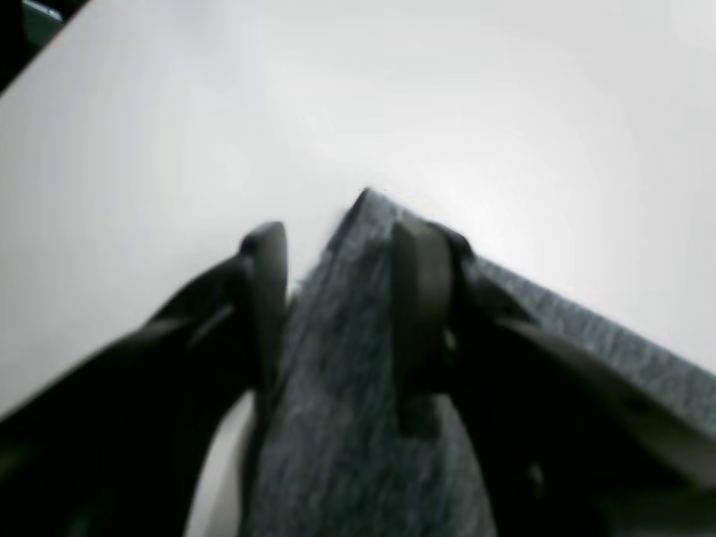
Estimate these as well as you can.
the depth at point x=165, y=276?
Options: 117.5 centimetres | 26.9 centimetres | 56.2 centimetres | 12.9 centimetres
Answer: 12.9 centimetres
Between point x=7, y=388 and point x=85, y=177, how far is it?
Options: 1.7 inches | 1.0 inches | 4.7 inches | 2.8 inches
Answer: 2.8 inches
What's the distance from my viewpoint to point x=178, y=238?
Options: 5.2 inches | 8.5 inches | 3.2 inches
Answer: 5.2 inches
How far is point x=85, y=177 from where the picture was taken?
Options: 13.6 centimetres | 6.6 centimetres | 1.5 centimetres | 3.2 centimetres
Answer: 13.6 centimetres
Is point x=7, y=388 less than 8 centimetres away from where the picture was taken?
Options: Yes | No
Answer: No
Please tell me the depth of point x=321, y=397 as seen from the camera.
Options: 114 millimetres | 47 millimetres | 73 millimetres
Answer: 114 millimetres
